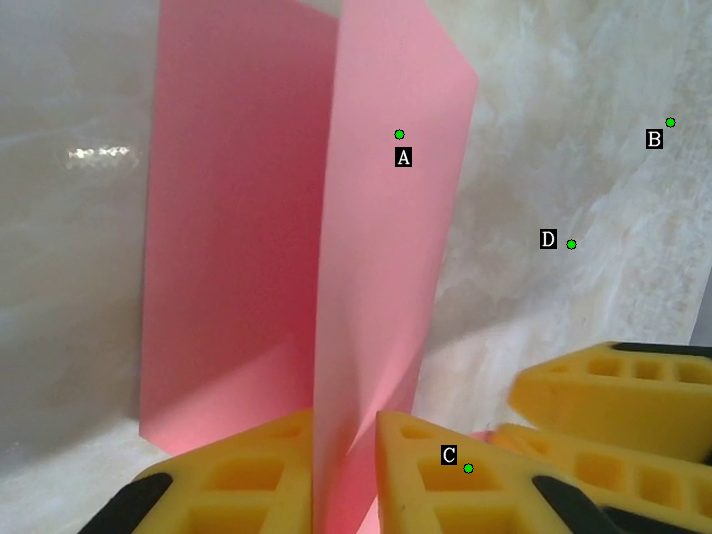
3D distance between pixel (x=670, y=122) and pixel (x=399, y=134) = 240mm
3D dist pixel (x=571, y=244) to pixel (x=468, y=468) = 174mm
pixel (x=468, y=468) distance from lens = 70mm
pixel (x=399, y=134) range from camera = 104mm
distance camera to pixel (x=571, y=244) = 212mm
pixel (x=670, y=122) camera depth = 256mm
